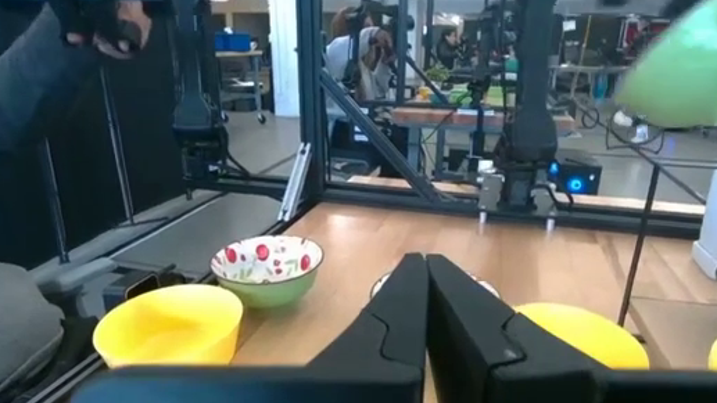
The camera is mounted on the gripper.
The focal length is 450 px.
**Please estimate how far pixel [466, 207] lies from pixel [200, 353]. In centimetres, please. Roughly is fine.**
59 centimeters

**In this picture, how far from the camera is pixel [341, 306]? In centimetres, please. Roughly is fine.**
55 centimeters

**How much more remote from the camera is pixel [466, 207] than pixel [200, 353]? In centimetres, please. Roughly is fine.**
46 centimeters

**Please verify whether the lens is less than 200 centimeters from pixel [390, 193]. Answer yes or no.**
yes

